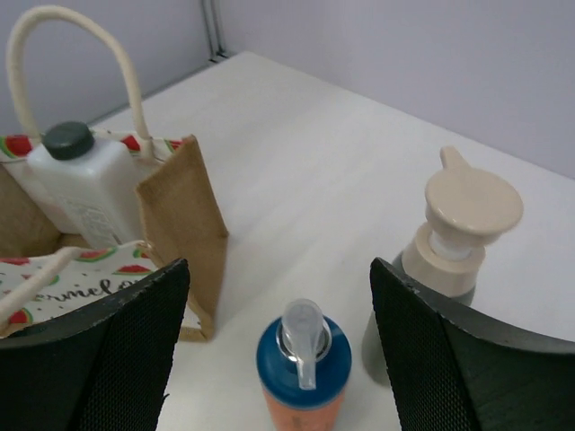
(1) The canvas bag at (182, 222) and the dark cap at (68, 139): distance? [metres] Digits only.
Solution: 0.11
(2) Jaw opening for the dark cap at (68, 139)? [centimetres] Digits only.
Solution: 3
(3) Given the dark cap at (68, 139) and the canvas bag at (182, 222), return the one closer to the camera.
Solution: dark cap
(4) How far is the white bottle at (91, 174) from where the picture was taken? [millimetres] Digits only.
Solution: 282
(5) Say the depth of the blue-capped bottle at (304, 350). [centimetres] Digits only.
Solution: 16
